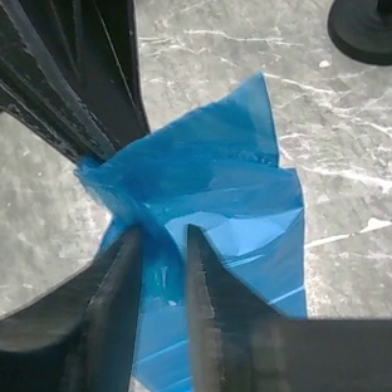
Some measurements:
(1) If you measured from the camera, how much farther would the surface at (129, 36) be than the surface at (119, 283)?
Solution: 4.6 cm.
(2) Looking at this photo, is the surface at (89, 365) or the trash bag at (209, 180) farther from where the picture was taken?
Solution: The trash bag at (209, 180).
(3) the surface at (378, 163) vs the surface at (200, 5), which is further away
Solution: The surface at (200, 5).
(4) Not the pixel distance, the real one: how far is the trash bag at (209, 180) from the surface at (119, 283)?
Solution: 5.1 cm.
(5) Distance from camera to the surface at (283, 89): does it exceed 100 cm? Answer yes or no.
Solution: No.
